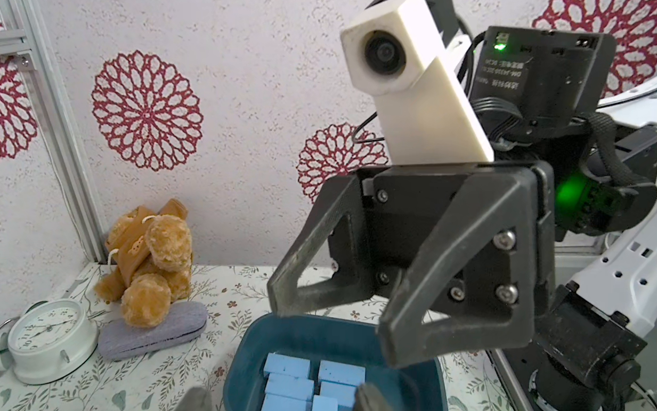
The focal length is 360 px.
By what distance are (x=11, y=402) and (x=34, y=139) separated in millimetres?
399

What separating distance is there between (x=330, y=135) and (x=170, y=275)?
359 mm

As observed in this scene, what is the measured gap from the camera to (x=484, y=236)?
5.12 inches

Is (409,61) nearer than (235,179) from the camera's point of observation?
Yes

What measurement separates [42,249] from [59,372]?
235 mm

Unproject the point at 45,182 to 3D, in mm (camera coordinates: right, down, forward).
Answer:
(-522, -41, 605)

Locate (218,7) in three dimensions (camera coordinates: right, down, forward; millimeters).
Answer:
(-181, -301, 561)

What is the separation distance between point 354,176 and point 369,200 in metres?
0.01

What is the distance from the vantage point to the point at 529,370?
533 millimetres

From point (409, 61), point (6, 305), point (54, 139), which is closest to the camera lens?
point (409, 61)

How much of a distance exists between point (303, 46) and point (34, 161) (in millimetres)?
510

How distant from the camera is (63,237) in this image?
64.3 centimetres

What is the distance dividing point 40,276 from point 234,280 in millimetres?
344

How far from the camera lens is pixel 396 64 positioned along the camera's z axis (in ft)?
0.50

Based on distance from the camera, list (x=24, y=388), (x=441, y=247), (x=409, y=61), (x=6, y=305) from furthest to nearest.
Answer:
1. (x=6, y=305)
2. (x=24, y=388)
3. (x=409, y=61)
4. (x=441, y=247)

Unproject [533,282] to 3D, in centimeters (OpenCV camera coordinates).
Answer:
(7.5, 2.7, 14.3)

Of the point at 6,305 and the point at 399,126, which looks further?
the point at 6,305

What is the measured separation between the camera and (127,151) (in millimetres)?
667

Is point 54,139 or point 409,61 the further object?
point 54,139

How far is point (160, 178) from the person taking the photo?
692 mm

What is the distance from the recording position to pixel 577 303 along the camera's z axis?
17.04 inches

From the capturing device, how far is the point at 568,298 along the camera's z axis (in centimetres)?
43.9

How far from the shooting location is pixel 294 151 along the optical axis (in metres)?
0.67
